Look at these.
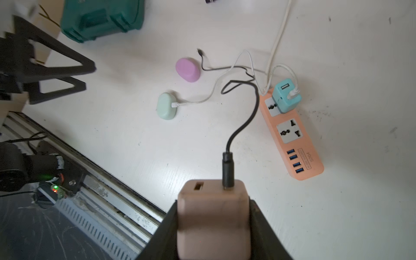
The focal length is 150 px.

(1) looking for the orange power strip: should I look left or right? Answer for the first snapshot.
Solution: Right.
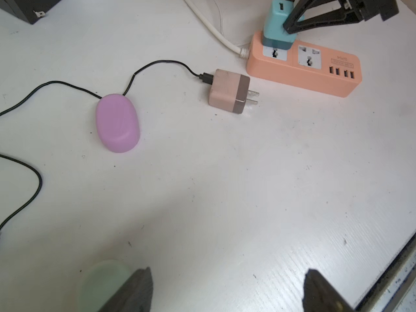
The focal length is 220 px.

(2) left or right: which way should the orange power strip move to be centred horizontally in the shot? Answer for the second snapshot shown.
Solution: Left.
